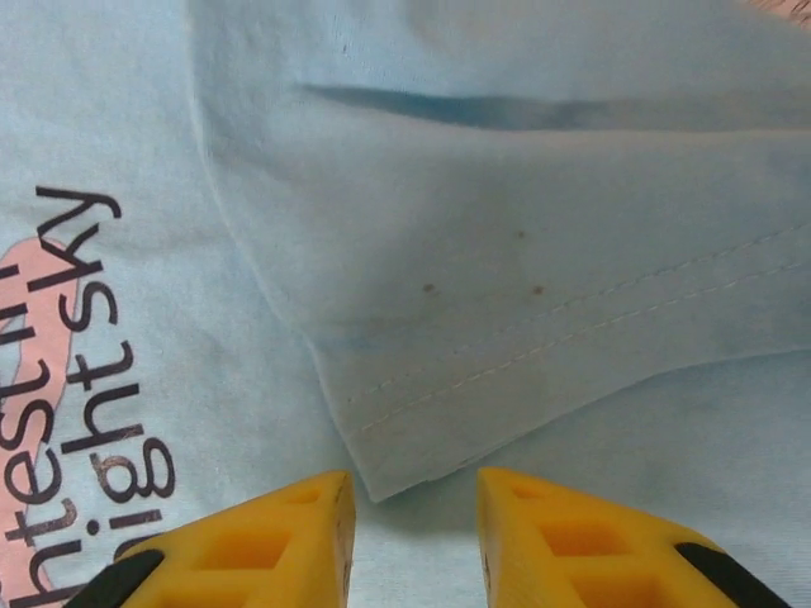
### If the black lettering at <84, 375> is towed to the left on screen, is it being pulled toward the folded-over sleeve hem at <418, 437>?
no

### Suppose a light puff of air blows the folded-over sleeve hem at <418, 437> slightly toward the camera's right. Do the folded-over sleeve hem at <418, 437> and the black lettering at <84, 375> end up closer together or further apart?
further apart

